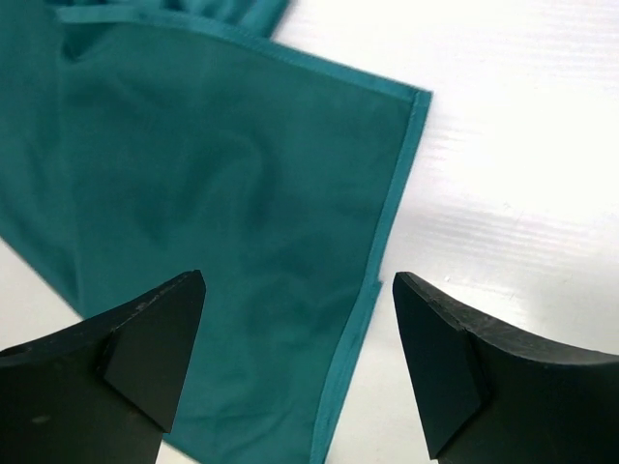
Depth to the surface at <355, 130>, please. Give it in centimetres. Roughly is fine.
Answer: 22
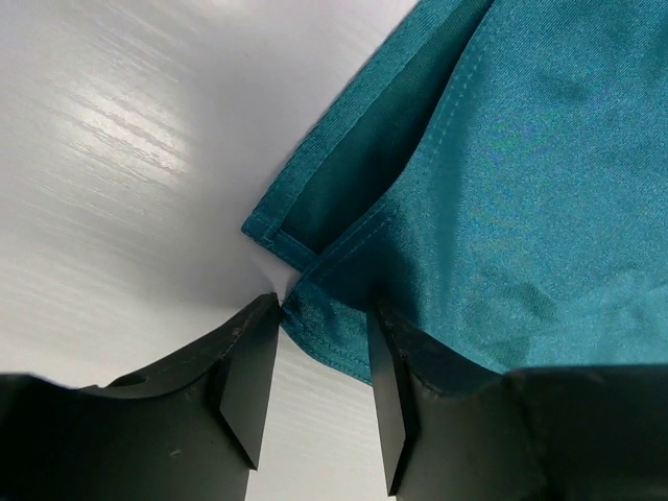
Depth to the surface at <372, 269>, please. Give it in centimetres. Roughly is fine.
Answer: 14
